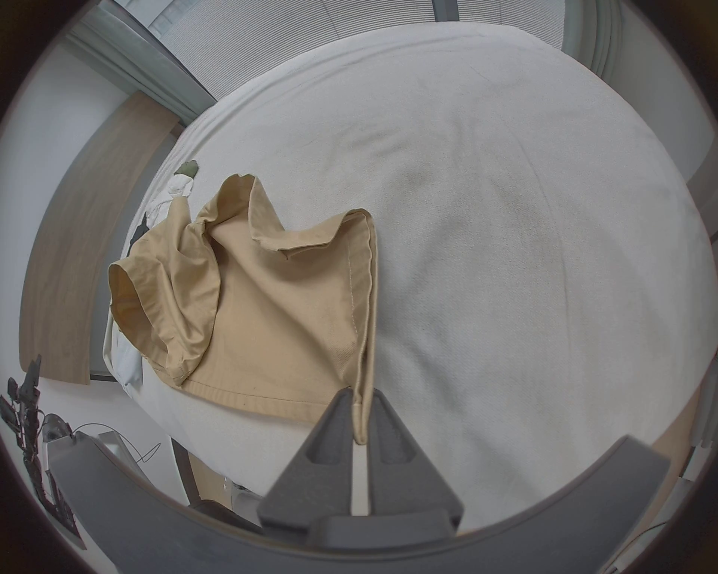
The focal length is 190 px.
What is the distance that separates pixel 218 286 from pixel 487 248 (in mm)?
267

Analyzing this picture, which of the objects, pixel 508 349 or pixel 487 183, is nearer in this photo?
pixel 508 349

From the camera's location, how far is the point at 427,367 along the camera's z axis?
0.13 meters

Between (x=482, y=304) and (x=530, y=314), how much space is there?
0.128 ft

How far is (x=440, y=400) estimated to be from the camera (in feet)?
0.39

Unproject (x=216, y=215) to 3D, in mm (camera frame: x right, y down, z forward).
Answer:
(-144, -74, 163)

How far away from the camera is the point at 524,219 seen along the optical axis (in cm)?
12.4

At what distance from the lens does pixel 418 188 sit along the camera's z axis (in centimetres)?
15.9

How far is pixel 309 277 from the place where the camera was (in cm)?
15.1

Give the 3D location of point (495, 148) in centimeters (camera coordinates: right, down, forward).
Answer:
(14.0, -14.3, 14.4)

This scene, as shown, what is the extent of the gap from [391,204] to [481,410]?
179 mm

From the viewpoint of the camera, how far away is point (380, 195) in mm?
170

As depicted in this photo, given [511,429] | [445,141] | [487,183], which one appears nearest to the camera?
[511,429]

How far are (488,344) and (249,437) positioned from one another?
9.40 inches

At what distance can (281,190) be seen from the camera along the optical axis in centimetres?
22.0

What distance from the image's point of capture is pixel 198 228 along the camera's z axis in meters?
0.16

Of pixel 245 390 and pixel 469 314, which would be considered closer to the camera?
pixel 469 314

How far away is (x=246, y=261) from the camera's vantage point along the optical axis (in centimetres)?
15.8

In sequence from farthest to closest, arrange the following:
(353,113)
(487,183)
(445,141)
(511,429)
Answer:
(353,113)
(445,141)
(487,183)
(511,429)

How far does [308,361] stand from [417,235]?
133 mm

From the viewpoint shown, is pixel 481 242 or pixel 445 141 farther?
pixel 445 141

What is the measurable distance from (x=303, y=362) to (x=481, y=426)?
0.471ft

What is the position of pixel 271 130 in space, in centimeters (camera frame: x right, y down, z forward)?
(-16.3, -29.6, 28.1)
